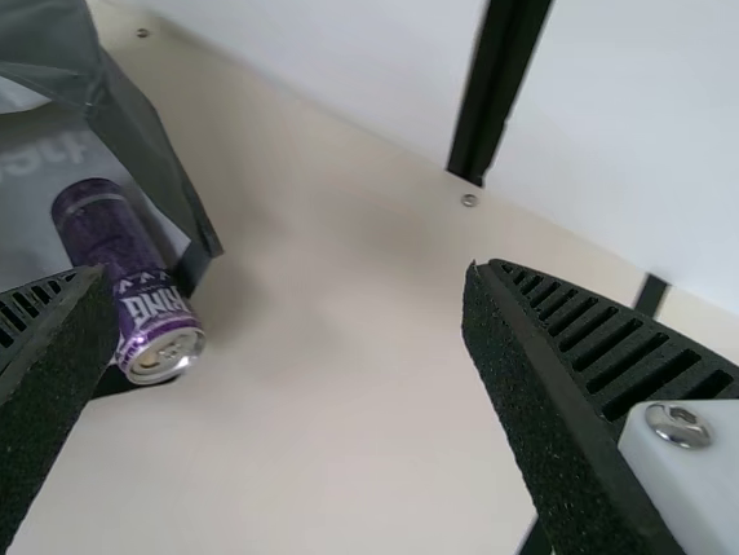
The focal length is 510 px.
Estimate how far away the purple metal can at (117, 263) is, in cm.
37.5
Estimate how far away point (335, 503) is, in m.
0.35
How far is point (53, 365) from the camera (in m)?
0.09
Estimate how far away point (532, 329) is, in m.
0.09
